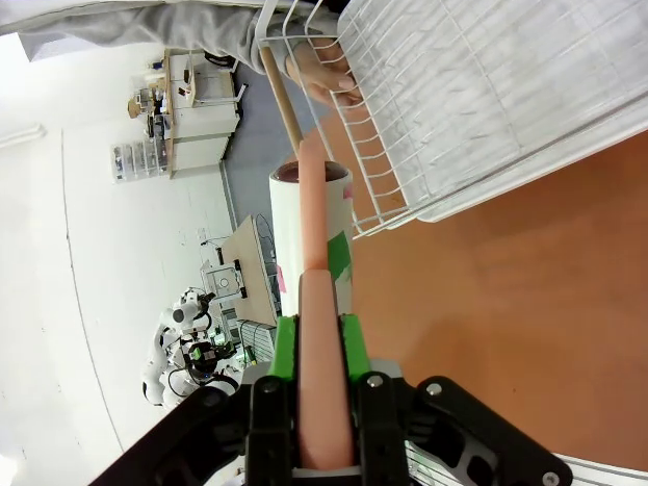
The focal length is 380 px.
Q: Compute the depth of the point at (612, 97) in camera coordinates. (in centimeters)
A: 25.0
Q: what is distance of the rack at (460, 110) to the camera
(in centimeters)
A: 42.8
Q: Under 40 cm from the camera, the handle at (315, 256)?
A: yes
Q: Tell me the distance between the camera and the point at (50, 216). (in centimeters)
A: 462.0
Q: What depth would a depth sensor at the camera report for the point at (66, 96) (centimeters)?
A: 428.3
